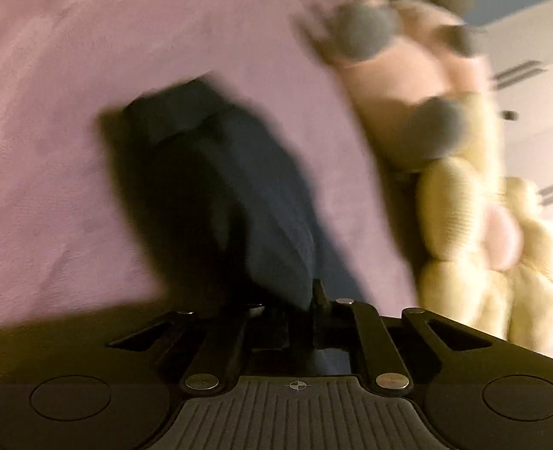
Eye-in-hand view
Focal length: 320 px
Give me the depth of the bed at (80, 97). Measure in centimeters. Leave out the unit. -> 13.5
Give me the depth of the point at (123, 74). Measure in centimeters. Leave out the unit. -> 16.1
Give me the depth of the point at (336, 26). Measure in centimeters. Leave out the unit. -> 37.6
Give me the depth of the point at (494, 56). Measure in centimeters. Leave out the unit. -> 152.6
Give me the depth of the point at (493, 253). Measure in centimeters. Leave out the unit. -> 48.3
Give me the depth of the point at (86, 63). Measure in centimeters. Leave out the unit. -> 14.1
